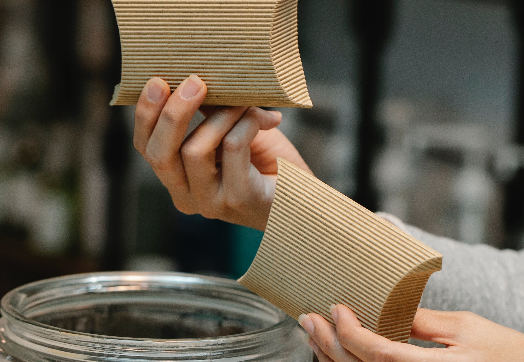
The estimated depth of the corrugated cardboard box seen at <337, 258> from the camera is 39.2 centimeters.
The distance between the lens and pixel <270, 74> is 41.5 centimeters.
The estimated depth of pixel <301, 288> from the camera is 40.7 centimeters.
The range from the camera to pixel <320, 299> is 40.2 centimeters.
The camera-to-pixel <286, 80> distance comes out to 42.2 centimeters.
